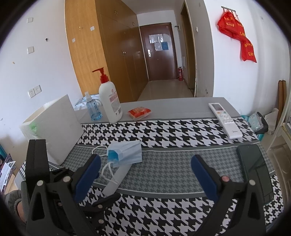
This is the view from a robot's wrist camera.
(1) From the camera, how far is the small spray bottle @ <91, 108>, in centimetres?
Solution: 41.0 centimetres
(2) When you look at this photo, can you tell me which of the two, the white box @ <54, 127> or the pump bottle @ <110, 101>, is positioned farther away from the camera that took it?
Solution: The pump bottle
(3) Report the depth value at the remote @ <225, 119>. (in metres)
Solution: 0.270 metres
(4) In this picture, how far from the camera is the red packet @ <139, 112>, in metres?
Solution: 0.374 metres
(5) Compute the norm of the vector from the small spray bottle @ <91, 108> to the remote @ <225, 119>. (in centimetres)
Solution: 48.0 centimetres
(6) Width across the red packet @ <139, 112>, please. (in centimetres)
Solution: 7.2 centimetres
